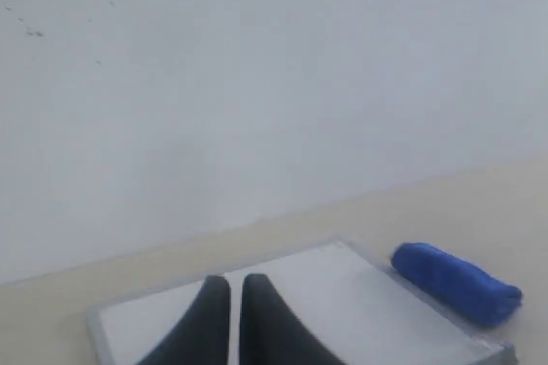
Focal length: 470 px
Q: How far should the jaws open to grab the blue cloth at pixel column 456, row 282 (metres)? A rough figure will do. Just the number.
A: 0.06
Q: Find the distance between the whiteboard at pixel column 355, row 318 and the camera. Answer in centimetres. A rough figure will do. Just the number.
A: 58
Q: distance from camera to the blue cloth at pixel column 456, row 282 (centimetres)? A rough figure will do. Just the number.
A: 59
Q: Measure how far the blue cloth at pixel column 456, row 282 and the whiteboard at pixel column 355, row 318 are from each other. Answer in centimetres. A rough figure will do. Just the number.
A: 13
